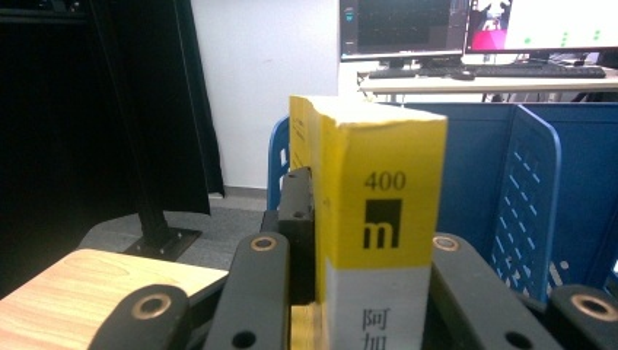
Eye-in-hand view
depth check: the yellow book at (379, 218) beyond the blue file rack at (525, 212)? No
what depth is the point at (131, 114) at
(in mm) I'd estimate 1385 mm.
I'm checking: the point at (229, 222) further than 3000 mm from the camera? No
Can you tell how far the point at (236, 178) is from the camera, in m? 2.005 m or so.
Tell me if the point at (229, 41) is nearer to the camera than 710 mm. No
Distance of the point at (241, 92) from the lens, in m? The depth is 1.764 m.
